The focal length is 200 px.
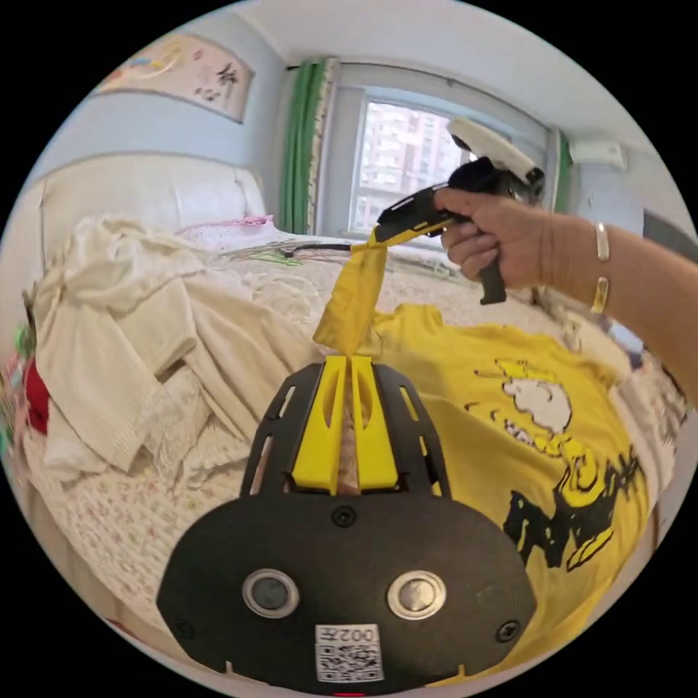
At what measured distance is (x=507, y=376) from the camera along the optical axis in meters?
0.279

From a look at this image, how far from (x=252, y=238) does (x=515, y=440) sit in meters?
1.509

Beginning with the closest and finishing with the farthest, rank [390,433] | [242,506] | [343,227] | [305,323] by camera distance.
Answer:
[242,506]
[390,433]
[305,323]
[343,227]

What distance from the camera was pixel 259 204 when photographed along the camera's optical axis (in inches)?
49.50

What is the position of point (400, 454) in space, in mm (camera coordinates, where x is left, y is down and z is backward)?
(-17, 35, -68)

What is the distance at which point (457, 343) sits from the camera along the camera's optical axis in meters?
0.343

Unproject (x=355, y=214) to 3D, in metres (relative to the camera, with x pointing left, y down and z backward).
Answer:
(-0.031, -1.677, -2.087)

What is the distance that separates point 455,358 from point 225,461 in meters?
0.324

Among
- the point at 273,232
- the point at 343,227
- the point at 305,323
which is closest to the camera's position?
the point at 305,323

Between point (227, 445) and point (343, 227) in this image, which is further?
point (343, 227)

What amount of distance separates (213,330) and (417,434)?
0.680ft

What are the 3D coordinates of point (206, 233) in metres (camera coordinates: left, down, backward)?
(0.757, -0.640, -0.790)

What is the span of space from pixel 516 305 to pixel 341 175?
2.200 meters

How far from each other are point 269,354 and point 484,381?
0.290 metres

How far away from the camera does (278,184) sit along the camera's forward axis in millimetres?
1620

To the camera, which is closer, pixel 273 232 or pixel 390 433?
pixel 390 433

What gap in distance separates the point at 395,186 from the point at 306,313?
2518 millimetres

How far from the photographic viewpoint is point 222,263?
2.287 feet

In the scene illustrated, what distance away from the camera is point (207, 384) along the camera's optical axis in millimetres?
147

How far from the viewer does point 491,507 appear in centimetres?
12.8

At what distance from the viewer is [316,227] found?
1.903 meters

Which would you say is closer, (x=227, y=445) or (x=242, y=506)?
(x=242, y=506)

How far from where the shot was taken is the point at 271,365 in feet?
0.638
